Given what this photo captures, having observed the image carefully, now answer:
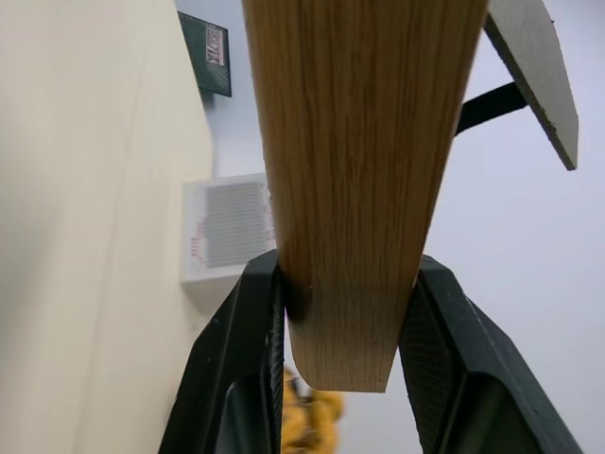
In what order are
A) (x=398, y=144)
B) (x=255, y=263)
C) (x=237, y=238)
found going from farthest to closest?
(x=237, y=238), (x=255, y=263), (x=398, y=144)

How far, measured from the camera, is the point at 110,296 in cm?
27.2

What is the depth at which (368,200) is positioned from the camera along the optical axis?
6.3cm

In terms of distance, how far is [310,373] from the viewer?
0.356ft

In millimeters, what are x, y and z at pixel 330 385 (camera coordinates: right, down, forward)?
(10, 49, 113)

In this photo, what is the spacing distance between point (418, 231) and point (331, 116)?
0.026 m

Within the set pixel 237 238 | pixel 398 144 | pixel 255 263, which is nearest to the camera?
pixel 398 144

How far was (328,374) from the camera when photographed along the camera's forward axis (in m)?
0.108

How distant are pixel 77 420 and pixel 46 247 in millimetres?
103

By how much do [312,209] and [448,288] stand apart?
0.032m

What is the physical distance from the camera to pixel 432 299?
70 mm

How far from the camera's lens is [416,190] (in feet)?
0.200

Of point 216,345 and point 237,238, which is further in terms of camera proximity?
point 237,238

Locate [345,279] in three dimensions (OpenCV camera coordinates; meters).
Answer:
(0.009, 0.011, 0.075)

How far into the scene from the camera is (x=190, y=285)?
453 millimetres

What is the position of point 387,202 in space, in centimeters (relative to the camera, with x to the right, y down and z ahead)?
(1.5, -0.4, 6.3)

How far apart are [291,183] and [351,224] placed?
0.013 metres

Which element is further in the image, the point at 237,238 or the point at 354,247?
the point at 237,238

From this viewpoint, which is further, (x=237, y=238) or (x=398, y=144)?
(x=237, y=238)

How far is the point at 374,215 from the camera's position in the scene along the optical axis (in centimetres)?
6.4

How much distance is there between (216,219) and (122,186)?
7.31 inches

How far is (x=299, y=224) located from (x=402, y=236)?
0.061 ft

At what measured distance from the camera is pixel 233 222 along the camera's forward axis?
1.631ft
